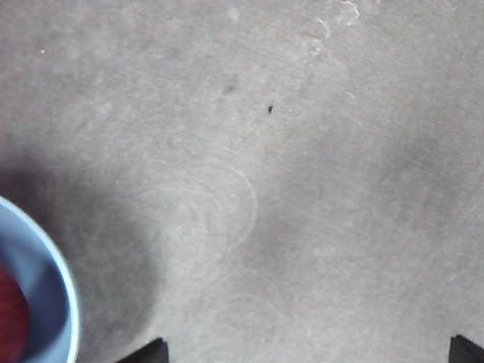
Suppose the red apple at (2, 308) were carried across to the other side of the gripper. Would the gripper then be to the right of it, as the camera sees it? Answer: No
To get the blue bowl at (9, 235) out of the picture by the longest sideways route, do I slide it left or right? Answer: Right
